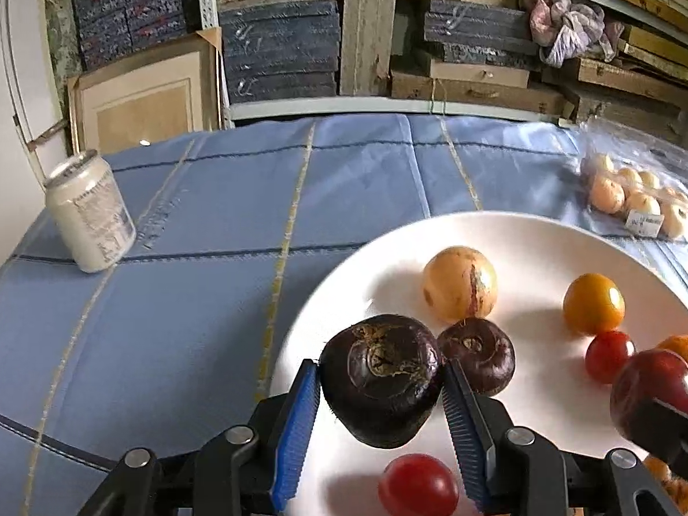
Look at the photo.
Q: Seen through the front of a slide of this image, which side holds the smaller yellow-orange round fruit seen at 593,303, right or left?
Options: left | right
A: right
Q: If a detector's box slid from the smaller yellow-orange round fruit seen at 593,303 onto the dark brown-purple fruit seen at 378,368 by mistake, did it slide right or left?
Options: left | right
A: left
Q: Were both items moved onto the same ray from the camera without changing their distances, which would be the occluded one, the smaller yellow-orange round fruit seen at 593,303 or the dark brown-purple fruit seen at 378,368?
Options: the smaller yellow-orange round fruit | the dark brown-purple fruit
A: the smaller yellow-orange round fruit
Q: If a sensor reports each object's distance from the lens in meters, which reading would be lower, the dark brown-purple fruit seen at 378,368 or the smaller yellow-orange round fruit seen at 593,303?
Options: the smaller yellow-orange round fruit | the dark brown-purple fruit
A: the dark brown-purple fruit
